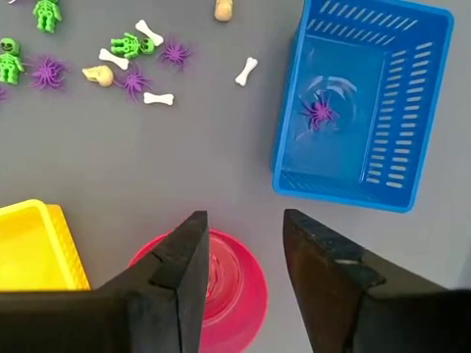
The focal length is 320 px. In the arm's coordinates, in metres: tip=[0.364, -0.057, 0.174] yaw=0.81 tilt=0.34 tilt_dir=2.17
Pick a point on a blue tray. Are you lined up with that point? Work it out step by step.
Blue tray: pixel (411, 108)
Where the gripper would land: (210, 190)
Offset right in the image: about 0.158 m
Offset up in the image: about 0.069 m
Image right, in the arm's axes = (cos(yaw), sin(yaw)) = (cos(0.81), sin(0.81)) = (0.689, 0.724)
Image up, in the arm's axes = (-sin(yaw), cos(yaw)) = (-0.724, 0.689)
Move = offset right * image right + offset up * image up = 0.158 * (0.689, 0.724) + 0.069 * (-0.724, 0.689) = (0.059, 0.162) m
Target = tip + move = (0.364, -0.057) + (0.059, 0.162) = (0.423, 0.105) m
Length of the move = sqrt(0.059^2 + 0.162^2) = 0.172 m
Lined up (within 0.02 m)? 0.172 >= 0.02, so no
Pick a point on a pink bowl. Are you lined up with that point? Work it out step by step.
Pink bowl: pixel (238, 304)
Where the gripper would land: (210, 190)
Offset right in the image: about 0.026 m
Offset up in the image: about -0.103 m
Image right, in the arm's axes = (cos(yaw), sin(yaw)) = (cos(0.81), sin(0.81)) = (0.689, 0.724)
Image up, in the arm's axes = (-sin(yaw), cos(yaw)) = (-0.724, 0.689)
Move = offset right * image right + offset up * image up = 0.026 * (0.689, 0.724) + (-0.103) * (-0.724, 0.689) = (0.092, -0.052) m
Target = tip + move = (0.364, -0.057) + (0.092, -0.052) = (0.456, -0.109) m
Length of the move = sqrt(0.092^2 + (-0.052)^2) = 0.106 m
Lined up (within 0.02 m)? 0.106 >= 0.02, so no
